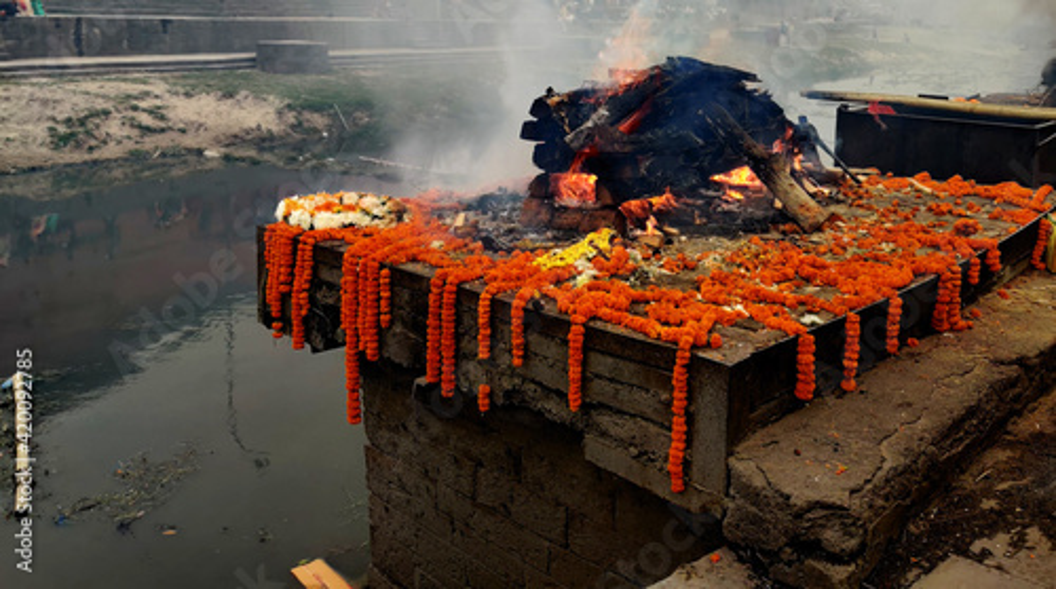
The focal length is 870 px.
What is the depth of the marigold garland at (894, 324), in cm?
533.2
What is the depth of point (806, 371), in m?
4.691
